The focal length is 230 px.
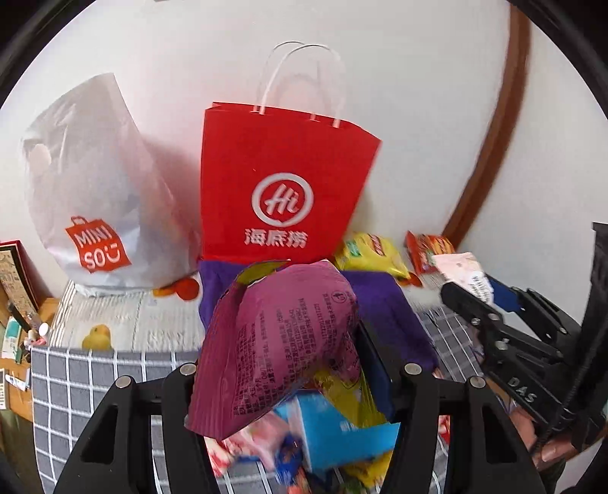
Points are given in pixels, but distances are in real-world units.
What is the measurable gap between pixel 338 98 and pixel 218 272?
1.192ft

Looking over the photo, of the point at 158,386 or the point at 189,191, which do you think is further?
the point at 189,191

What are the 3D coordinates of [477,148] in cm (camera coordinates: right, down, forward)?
(51.3, -33.5, 46.4)

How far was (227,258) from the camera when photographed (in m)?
0.363

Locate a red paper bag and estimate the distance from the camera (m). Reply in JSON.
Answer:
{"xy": [283, 182], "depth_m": 0.297}

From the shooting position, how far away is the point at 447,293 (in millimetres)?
138

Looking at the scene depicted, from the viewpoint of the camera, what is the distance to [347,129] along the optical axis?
25.6 cm

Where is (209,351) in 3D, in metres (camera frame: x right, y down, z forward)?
(-0.030, 0.030, 0.071)

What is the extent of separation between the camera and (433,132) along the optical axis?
41.4 cm

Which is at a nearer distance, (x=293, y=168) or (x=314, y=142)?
(x=314, y=142)

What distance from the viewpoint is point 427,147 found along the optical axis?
1.447 ft

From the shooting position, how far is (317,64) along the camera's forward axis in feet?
0.920

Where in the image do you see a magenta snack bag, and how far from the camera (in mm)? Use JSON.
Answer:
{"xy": [281, 342], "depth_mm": 74}

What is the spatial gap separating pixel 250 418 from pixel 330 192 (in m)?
0.305

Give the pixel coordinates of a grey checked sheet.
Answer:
[95, 376]

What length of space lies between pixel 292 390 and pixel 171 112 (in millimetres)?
402

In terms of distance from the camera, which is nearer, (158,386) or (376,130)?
(158,386)

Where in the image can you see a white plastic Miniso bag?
[95,198]

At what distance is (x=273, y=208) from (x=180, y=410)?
0.296m

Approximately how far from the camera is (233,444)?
18.8 centimetres

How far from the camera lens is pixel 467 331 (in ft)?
1.357
